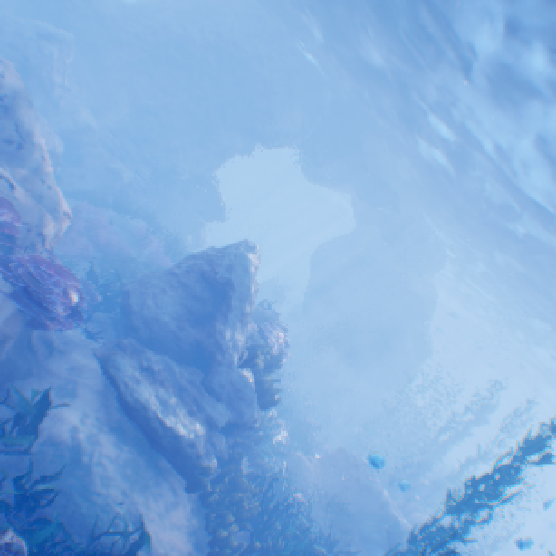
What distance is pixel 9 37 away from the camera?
70.5ft

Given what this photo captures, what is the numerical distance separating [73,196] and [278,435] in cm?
1221

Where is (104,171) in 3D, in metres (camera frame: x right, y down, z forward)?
(-7.24, -4.47, 24.13)

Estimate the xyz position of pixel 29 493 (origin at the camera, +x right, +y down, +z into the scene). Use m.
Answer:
(-3.58, 3.11, 8.41)

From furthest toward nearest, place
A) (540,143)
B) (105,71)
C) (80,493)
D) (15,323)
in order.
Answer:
(105,71)
(540,143)
(15,323)
(80,493)

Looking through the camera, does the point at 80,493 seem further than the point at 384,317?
No

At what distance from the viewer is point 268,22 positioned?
28378 millimetres

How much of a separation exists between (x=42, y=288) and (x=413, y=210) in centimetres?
2813

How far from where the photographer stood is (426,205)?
33.0 m

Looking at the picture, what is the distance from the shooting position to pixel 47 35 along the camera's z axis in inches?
876

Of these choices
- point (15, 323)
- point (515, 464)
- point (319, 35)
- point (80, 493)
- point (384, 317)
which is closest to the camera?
point (80, 493)

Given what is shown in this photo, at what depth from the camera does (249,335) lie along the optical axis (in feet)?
55.0

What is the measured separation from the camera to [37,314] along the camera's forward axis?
385 inches

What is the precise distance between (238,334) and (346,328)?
76.8 feet

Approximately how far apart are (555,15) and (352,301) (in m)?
25.2

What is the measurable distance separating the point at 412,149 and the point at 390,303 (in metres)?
12.1

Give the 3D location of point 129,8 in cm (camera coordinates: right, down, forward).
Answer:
(-700, -1276, 2726)

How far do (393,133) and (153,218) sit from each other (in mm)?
11865

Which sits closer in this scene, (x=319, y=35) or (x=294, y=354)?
(x=319, y=35)

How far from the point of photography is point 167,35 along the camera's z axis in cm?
2722

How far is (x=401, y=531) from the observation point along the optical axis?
1657cm

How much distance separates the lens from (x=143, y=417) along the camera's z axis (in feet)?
34.8

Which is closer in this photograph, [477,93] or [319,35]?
[477,93]
